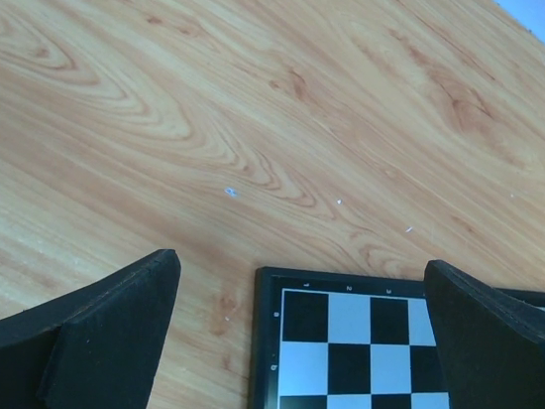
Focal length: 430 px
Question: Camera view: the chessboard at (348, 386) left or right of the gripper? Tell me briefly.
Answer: Relative to the end effector, the chessboard at (348, 386) falls on the right.

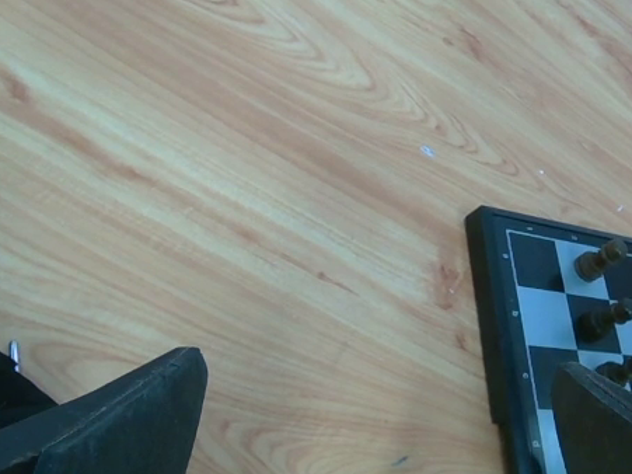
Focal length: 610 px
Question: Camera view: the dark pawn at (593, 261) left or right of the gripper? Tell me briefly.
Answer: Relative to the end effector, the dark pawn at (593, 261) falls on the right.

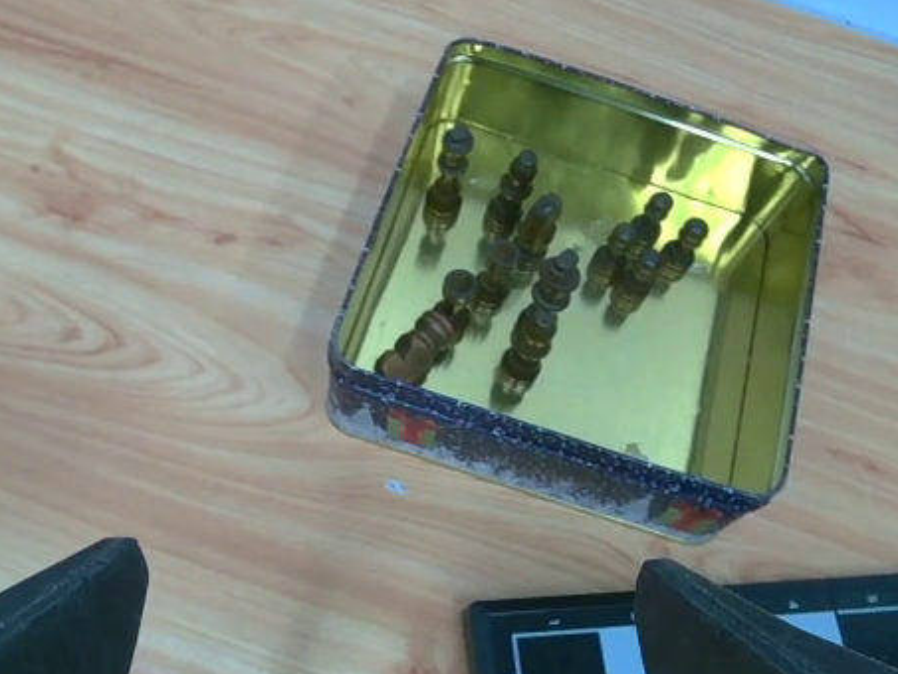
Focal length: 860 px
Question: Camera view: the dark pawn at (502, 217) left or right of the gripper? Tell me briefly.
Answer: Relative to the end effector, the dark pawn at (502, 217) falls on the right.

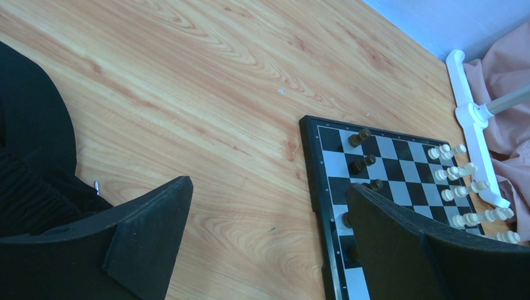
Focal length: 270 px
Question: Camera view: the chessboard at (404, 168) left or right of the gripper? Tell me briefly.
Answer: Relative to the end effector, the chessboard at (404, 168) falls on the right.

